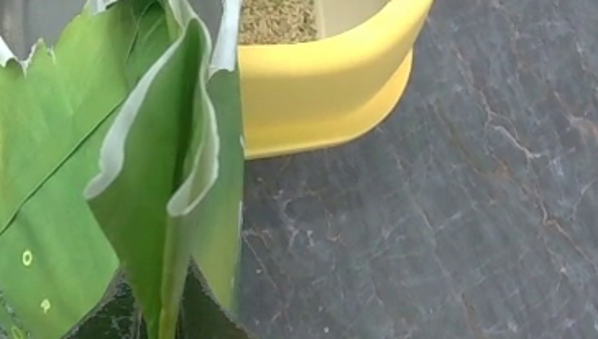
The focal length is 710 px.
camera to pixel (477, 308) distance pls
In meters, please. 0.493
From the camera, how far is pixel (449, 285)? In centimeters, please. 48.9
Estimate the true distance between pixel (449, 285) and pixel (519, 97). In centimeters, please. 15.3
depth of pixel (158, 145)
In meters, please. 0.119
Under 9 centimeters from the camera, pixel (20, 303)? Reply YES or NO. NO
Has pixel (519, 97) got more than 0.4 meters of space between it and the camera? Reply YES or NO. YES
